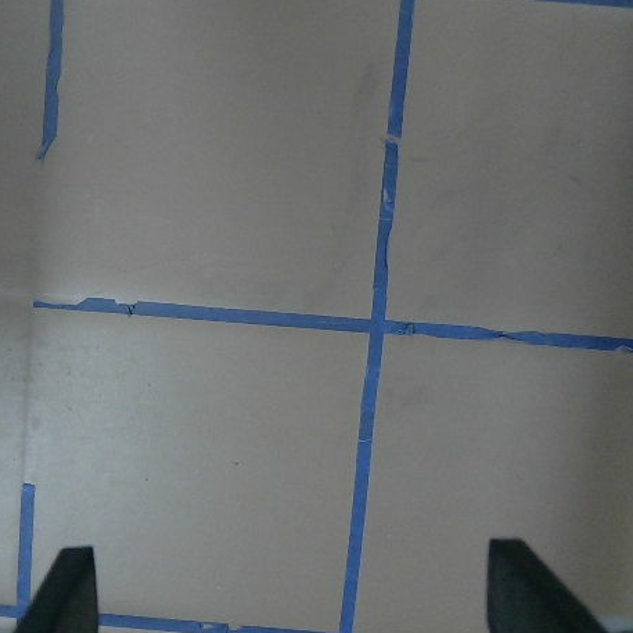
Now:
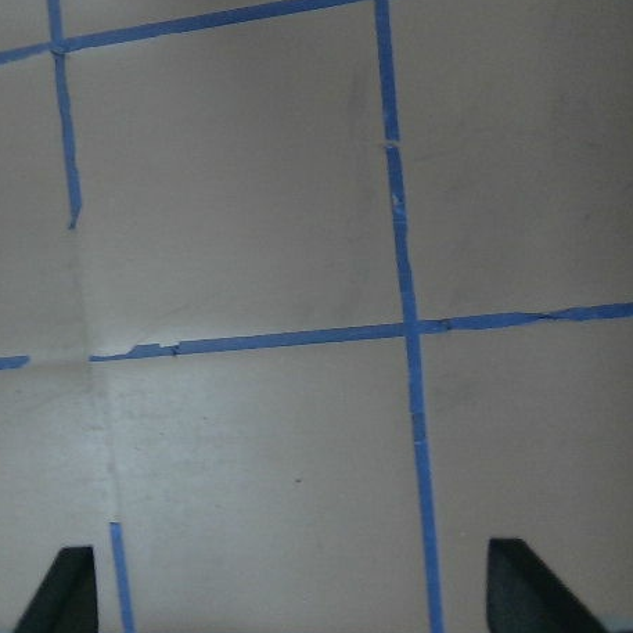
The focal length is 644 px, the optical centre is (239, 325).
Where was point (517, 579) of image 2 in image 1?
on the gripper
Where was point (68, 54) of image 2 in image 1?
out of view
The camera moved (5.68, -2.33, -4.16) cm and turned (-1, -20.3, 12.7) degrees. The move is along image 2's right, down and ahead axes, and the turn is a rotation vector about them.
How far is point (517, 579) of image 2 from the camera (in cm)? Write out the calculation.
Same point in image 1: it moves with the camera, so can't triangulate
Depth ≈ 13.0 cm
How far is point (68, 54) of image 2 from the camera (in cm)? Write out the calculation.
Same point in image 1: out of view, so can't triangulate
Depth ≈ 51.4 cm
